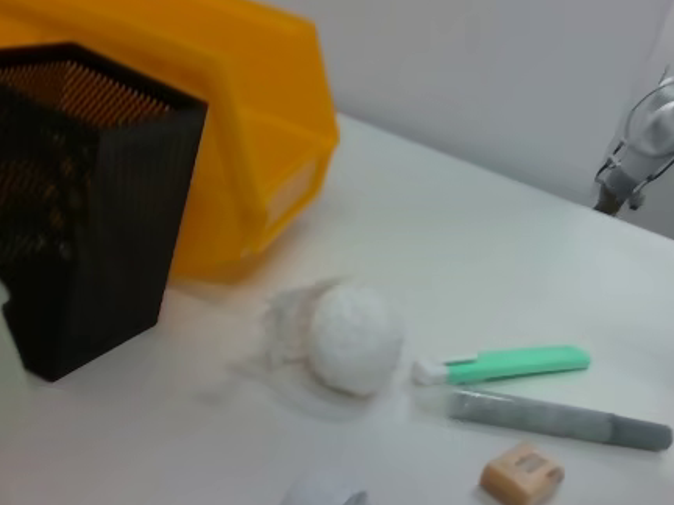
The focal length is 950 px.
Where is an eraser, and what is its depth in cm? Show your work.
Location: (523, 477)
Opposite edges: (496, 459), (546, 496)
Span in the image = sqrt((546 - 496)^2 + (496 - 459)^2) = 62 px
True span: about 2.5 cm
Distance = focal length * true span / span in the image = 950 * 2.5 / 62 = 38.3 cm
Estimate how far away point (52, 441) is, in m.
0.351
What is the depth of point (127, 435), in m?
0.366
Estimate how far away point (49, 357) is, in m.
0.377
